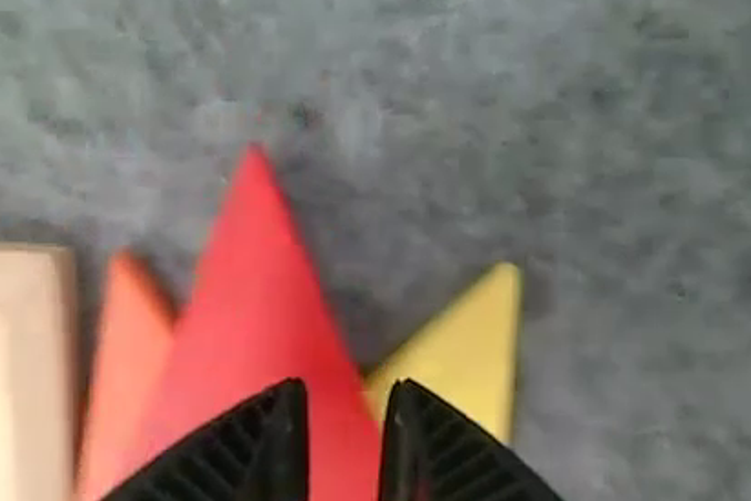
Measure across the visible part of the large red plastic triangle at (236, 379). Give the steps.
True span ~ 3.8 cm
Edge pixels: (147, 417), (338, 336)
Span in the image = sqrt((338 - 147)**2 + (417 - 336)**2) = 207 px
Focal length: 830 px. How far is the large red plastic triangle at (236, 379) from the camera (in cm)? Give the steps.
Distance = focal length * true span / span in the image = 830 * 3.8 / 207 = 15.2 cm
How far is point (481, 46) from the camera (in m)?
0.146
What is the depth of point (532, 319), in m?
0.155
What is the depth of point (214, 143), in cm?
14.8
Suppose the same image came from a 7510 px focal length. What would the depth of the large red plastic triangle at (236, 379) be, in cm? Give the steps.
Distance = focal length * true span / span in the image = 7510 * 3.8 / 207 = 137.9 cm
